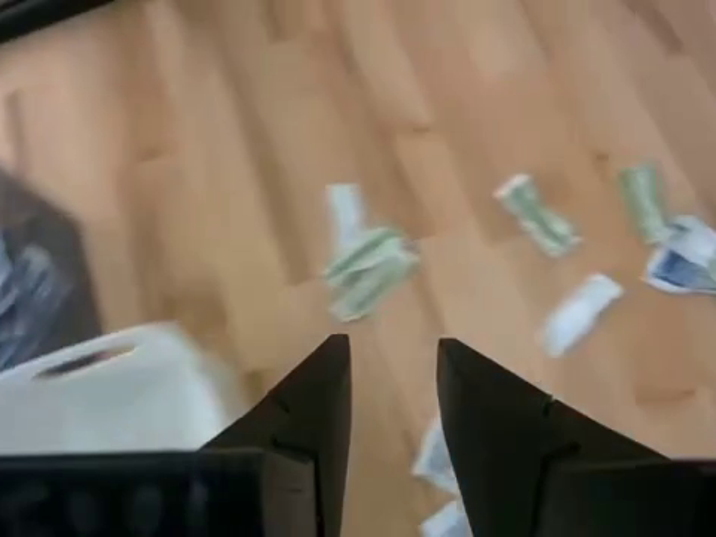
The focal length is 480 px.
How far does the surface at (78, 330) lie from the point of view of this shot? Roughly 33 cm
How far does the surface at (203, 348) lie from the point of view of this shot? Roughly 32 cm
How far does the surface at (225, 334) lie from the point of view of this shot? Roughly 32 cm
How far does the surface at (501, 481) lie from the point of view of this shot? Roughly 7 cm
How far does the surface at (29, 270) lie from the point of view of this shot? Roughly 33 cm
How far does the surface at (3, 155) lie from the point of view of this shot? Roughly 37 cm
